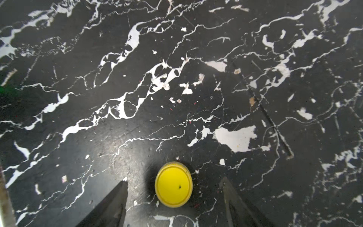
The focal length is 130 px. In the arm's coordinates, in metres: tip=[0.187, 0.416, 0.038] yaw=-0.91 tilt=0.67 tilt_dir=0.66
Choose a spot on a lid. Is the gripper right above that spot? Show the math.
Lid: at (173, 184)
Going straight down, the gripper lands at: (176, 182)
Gap right in the image ≈ -0.003 m
Gap up in the image ≈ -0.003 m
Image right, in the arm's axes = (cos(yaw), sin(yaw)) = (cos(-0.91), sin(-0.91)) = (0.614, -0.790)
Image up, in the arm's axes = (-sin(yaw), cos(yaw)) = (0.790, 0.614)
Move = gap right · image right + gap up · image up = -0.003 · (0.614, -0.790) + (-0.003) · (0.790, 0.614) = (-0.004, 0.001) m
New position = tip + move = (0.187, 0.416) + (-0.004, 0.001) = (0.183, 0.417) m
Length of the move = √((-0.004)² + 0.001²) = 0.004 m
Lined up (within 0.02 m)? 0.004 < 0.02, so yes
